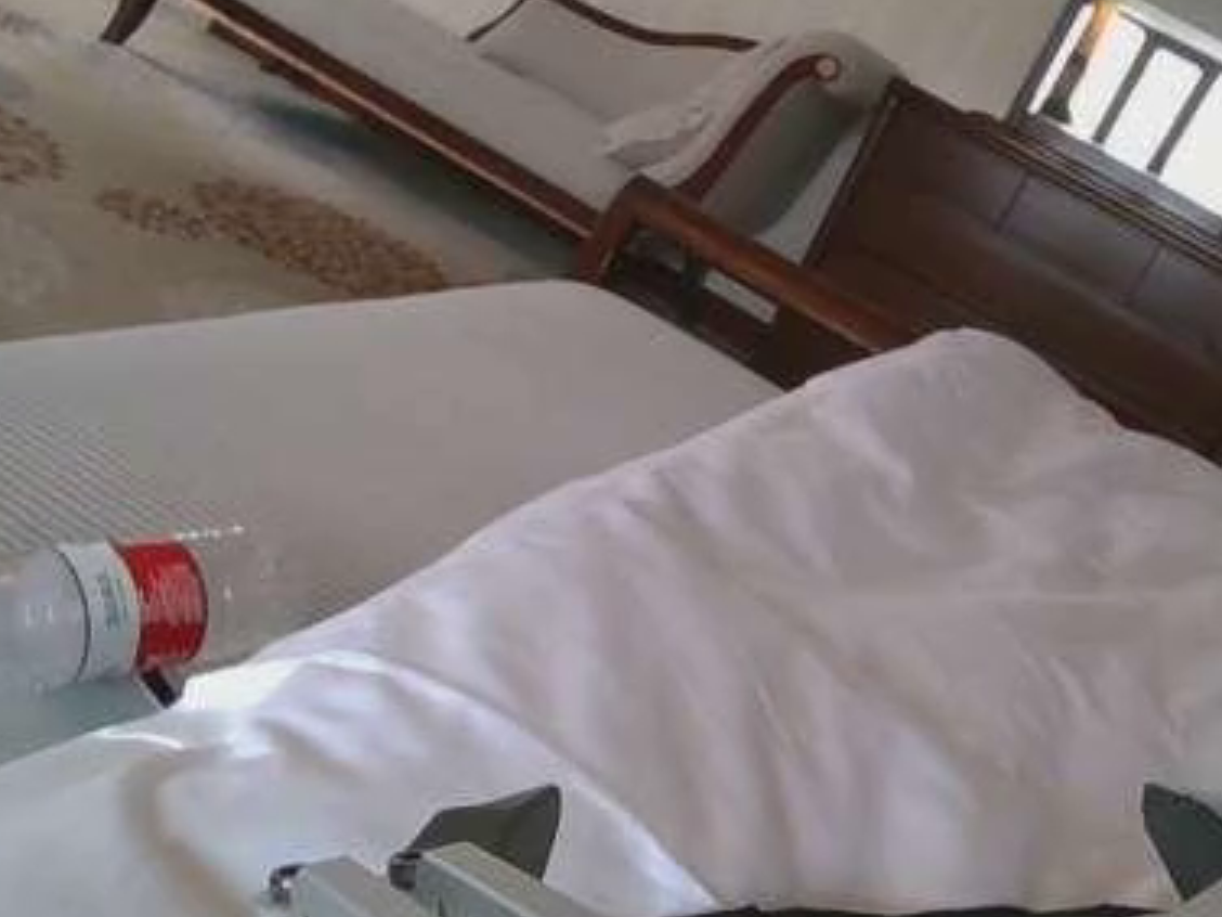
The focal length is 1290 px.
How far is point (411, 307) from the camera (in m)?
1.310
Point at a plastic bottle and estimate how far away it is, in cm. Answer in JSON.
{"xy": [53, 616], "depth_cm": 54.8}
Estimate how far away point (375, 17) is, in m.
3.402
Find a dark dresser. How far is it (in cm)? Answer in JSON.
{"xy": [957, 225], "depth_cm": 315.7}
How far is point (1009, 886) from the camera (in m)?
0.471
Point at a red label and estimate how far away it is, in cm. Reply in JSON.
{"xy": [164, 567], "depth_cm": 58.8}
